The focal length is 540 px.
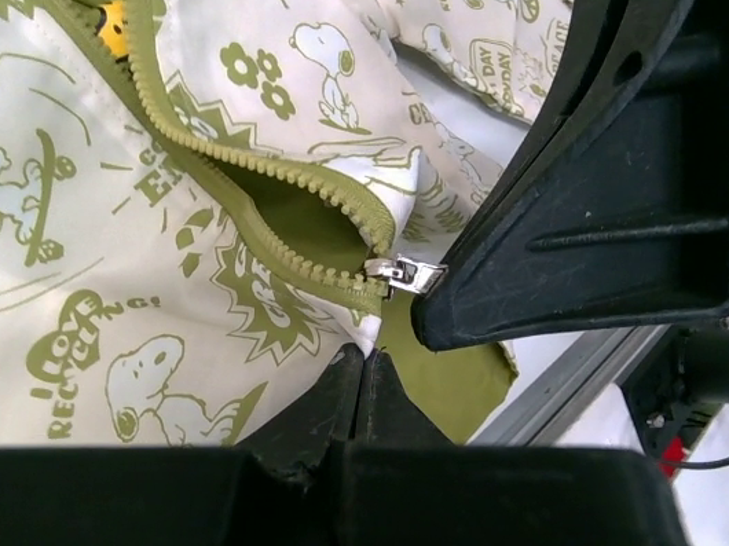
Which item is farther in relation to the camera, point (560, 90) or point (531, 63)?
point (531, 63)

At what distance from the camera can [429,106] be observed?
1.019ft

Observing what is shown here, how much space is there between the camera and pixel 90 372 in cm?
19.6

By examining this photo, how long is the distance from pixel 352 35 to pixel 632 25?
0.149m

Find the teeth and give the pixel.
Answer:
[231, 154]

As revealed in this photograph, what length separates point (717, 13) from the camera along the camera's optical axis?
11.8cm

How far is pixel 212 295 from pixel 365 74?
12.2 cm

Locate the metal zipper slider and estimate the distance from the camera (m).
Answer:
(405, 271), 0.146 m

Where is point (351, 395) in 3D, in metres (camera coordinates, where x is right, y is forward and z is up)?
(-0.003, 0.107, -0.024)

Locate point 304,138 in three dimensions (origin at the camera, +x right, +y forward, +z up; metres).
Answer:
(-0.025, 0.232, 0.057)

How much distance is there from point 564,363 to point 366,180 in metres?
0.279

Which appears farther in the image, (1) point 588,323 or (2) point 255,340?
(2) point 255,340

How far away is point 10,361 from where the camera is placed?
184 mm

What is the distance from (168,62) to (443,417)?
0.714 ft

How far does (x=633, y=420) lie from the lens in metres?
0.408

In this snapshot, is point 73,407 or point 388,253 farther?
point 73,407

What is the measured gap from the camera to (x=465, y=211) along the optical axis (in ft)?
0.892

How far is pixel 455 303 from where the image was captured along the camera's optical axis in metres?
0.133

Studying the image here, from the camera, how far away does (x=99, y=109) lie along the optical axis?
197 millimetres
